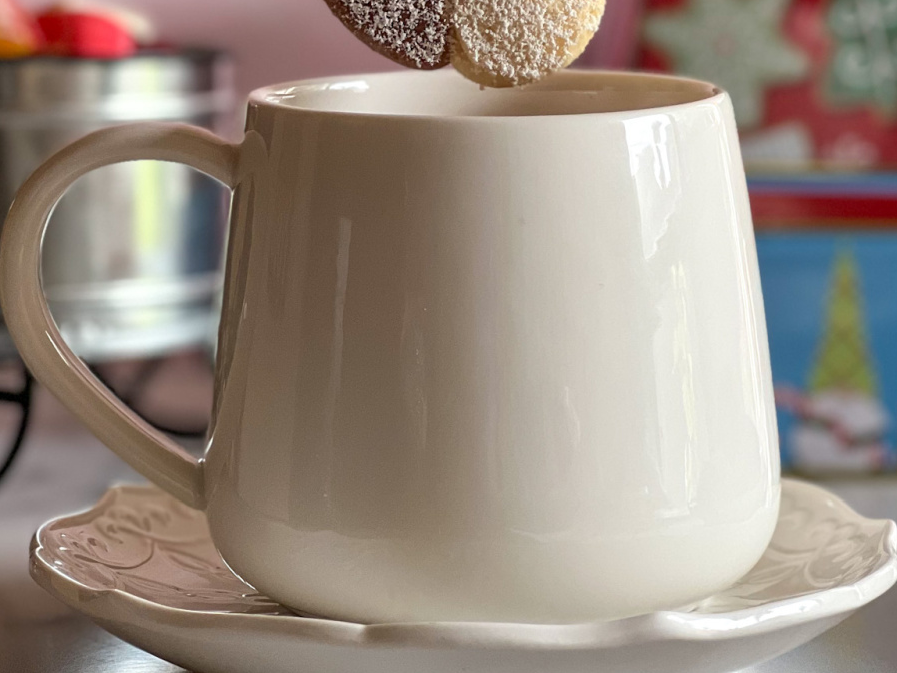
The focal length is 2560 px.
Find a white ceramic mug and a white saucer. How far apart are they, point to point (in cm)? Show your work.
White ceramic mug: pixel (460, 345), depth ≈ 44.6 cm
White saucer: pixel (454, 665), depth ≈ 43.7 cm
Offset across the image ≈ 5.4 cm
Depth offset = 44.6 - 43.7 = 0.9 cm
Distance = √(offset across the image² + depth offset²) = √(5.4² + 0.9²) = 5.5 cm
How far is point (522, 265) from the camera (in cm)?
44.8
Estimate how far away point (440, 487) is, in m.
0.446
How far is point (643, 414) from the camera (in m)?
0.452
